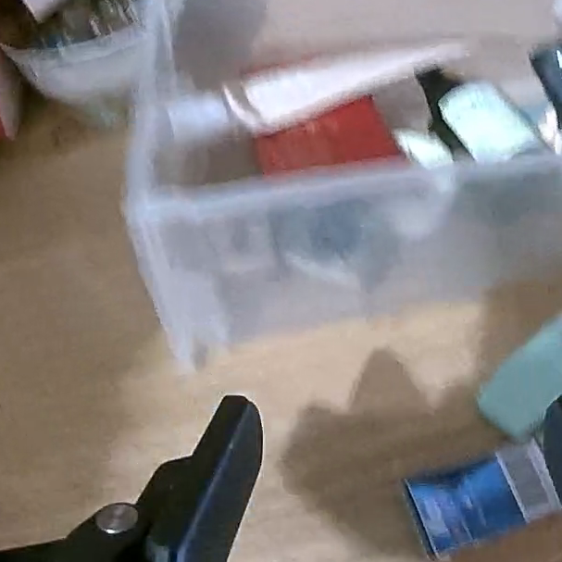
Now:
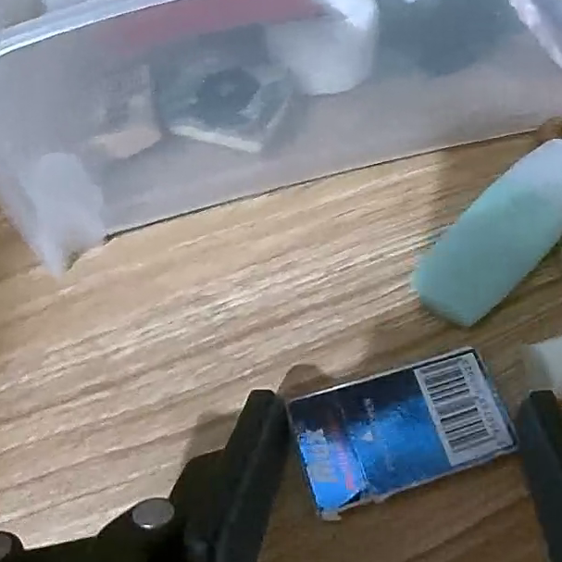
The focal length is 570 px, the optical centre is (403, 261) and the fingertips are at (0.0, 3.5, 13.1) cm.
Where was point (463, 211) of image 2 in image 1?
[519, 347]
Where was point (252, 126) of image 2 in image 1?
[354, 265]
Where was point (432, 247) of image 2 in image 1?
[493, 375]
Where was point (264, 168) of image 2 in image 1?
[363, 298]
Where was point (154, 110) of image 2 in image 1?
[271, 241]
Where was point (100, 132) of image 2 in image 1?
[226, 255]
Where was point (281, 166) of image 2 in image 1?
[376, 296]
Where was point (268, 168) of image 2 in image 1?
[366, 298]
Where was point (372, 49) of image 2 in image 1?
[451, 204]
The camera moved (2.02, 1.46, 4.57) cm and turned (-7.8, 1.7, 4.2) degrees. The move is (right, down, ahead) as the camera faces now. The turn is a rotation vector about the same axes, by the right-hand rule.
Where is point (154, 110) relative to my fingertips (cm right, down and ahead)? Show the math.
Match in image 1: (271, 241)
Lens distortion: too large to triangulate
Depth ≈ 11.9 cm
Right of the camera ≈ -5.7 cm
Down from the camera ≈ -3.5 cm
From the fingertips = (right, down, depth) - fingertips = (-5.7, -3.5, 11.9) - (0.0, 3.5, 13.1) = (-5.7, -7.0, -1.2) cm
Would closing now pinch that exact spot? no
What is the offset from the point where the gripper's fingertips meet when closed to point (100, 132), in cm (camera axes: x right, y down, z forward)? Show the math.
Match in image 1: (226, 255)
Lens distortion: too large to triangulate
Depth ≈ 11.6 cm
Right of the camera ≈ -7.0 cm
Down from the camera ≈ -3.0 cm
From the fingertips = (right, down, depth) - fingertips = (-7.0, -3.0, 11.6) - (0.0, 3.5, 13.1) = (-7.0, -6.5, -1.5) cm
Would closing now pinch that exact spot? no
